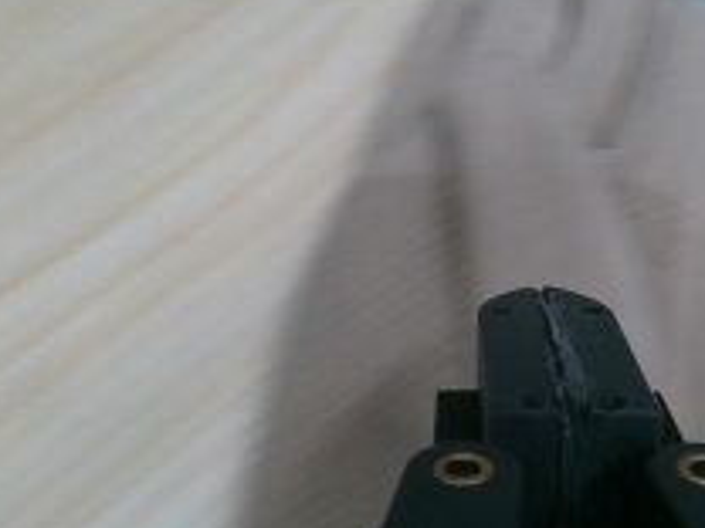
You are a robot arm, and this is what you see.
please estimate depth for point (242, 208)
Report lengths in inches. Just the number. 6.8
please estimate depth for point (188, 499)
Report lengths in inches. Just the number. 5.5
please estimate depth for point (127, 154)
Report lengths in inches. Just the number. 7.3
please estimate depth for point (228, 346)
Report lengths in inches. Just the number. 6.1
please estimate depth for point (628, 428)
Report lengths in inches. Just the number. 2.9
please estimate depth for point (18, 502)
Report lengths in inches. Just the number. 5.7
